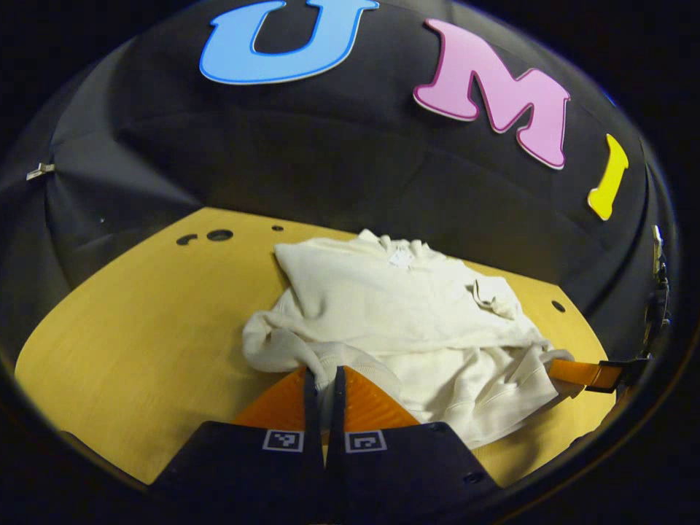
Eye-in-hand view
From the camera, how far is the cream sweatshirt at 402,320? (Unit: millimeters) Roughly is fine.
Approx. 264 mm.
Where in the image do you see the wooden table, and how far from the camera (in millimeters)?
139,328, 179 mm
